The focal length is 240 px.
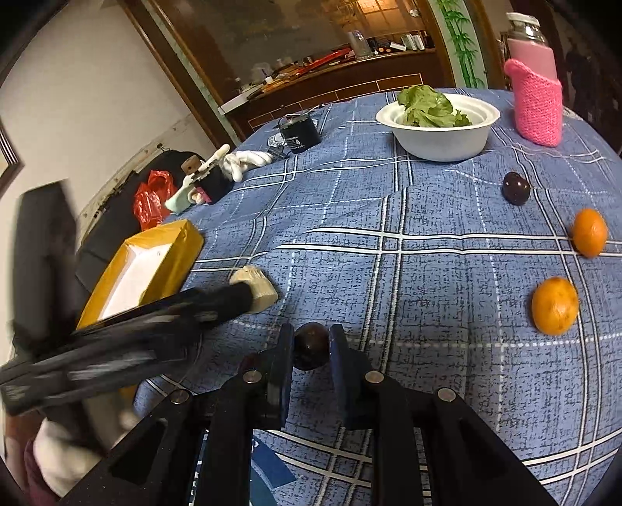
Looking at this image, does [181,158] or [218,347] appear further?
[181,158]

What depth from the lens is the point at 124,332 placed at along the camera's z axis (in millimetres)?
73

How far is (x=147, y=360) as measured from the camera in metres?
0.075

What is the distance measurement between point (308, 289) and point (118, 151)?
163.3 cm

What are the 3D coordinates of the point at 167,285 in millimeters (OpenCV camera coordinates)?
(-165, 19, 247)

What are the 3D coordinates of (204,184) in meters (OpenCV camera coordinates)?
(-0.172, -0.141, 0.356)

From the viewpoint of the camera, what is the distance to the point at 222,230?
0.296 meters

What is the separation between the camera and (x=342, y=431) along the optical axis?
11.0 centimetres

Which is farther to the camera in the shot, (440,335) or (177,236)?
(177,236)

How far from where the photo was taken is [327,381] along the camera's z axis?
0.133 m

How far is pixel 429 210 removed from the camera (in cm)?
17.4

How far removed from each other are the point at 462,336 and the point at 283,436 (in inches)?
4.78

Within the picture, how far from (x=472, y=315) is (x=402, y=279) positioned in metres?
0.055

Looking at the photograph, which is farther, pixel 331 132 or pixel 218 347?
pixel 331 132

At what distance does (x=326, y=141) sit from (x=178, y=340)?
1.201 ft

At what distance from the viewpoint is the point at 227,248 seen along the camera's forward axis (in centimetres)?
27.4

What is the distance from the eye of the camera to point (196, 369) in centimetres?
17.5

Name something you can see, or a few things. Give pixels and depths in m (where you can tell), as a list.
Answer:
- pink knitted sleeve (539, 109)
- dark round plum (311, 352): 0.114 m
